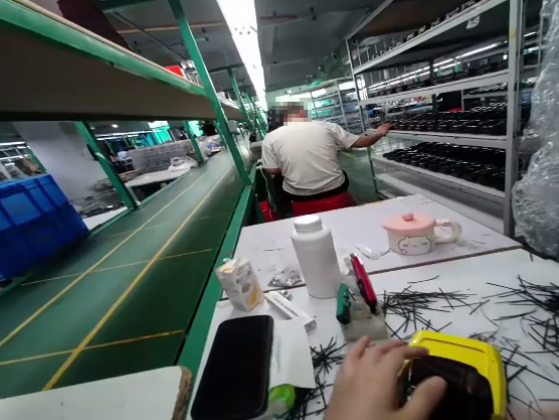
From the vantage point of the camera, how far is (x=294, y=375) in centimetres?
36.3

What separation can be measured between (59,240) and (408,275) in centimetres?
129.8

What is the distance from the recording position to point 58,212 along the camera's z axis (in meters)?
1.269

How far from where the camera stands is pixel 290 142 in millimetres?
1785

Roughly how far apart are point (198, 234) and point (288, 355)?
75.4cm

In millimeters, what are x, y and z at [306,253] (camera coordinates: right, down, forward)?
(45, 92, 512)

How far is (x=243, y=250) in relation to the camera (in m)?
0.855

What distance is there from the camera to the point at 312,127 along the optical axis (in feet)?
5.926

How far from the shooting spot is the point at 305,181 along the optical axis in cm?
179.4

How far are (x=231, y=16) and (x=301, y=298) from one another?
1.663 meters

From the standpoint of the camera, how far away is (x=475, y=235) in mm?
667

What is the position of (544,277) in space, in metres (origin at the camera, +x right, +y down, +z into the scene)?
(0.420, 0.142, 0.479)

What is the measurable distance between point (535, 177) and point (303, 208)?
116.4 centimetres

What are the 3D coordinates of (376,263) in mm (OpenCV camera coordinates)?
(201, 147, 648)

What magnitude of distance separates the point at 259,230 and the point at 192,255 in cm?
22.6

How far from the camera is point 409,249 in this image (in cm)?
63.4

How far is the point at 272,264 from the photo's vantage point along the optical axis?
2.426 feet
